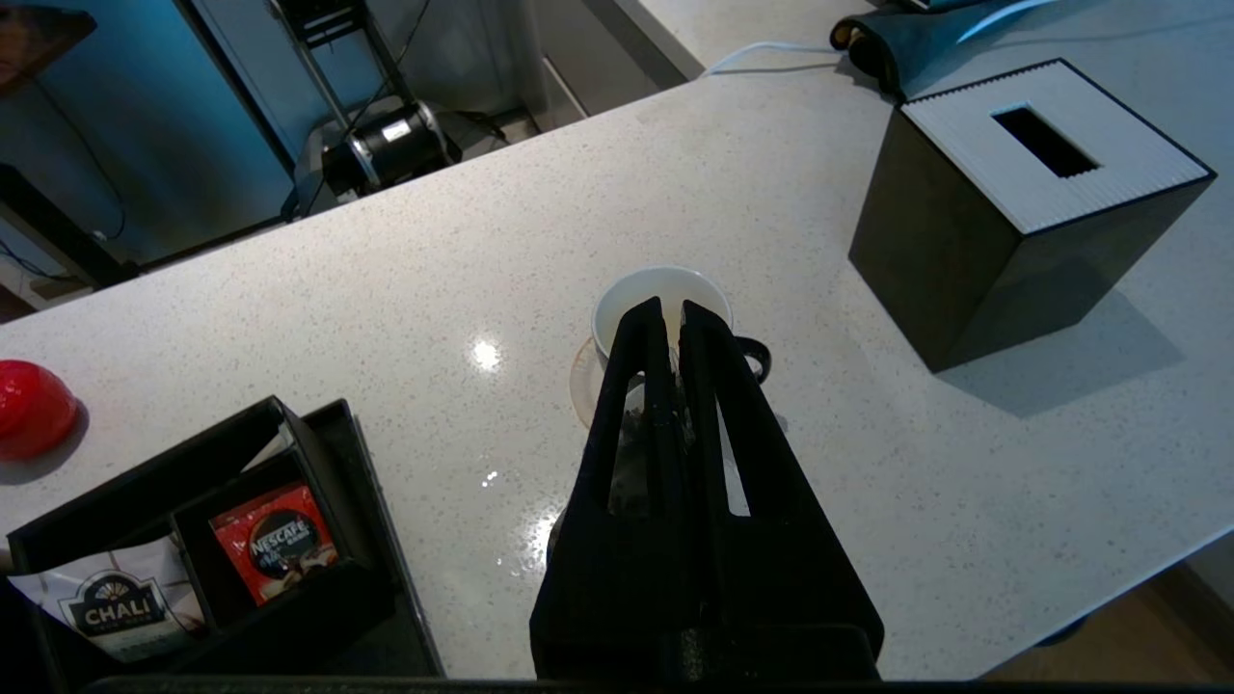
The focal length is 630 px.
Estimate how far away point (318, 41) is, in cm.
126.7
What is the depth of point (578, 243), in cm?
57.9
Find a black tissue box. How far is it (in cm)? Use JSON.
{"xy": [1030, 186], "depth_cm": 36.7}
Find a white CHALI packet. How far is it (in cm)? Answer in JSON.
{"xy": [118, 594], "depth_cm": 36.9}
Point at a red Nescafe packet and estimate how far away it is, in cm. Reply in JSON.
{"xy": [272, 531], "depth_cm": 40.6}
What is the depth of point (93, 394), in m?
0.53
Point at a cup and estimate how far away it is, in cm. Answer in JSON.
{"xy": [675, 282], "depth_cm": 43.2}
